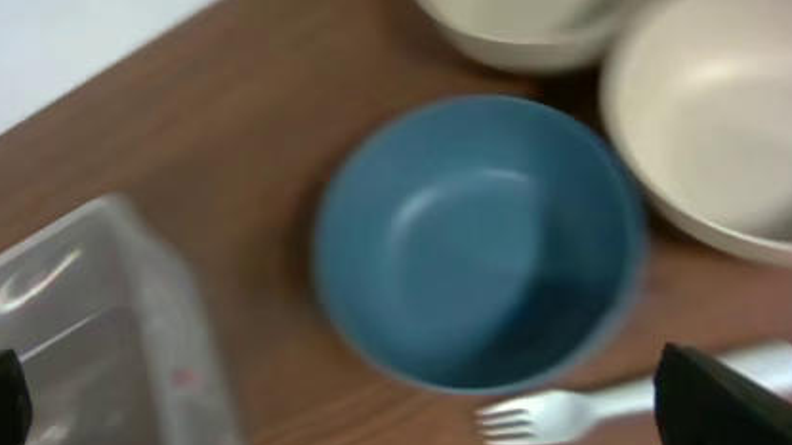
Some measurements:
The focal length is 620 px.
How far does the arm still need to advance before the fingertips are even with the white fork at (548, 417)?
6.7 inches
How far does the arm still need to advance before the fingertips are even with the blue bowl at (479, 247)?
10.2 inches
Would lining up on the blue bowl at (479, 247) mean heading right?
Yes
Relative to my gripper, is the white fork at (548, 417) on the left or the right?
Right
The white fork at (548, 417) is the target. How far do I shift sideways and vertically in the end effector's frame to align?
Right by 4.6 inches, down by 7.5 inches
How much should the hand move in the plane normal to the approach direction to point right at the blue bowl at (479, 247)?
Right by 3.8 inches, down by 5.6 inches
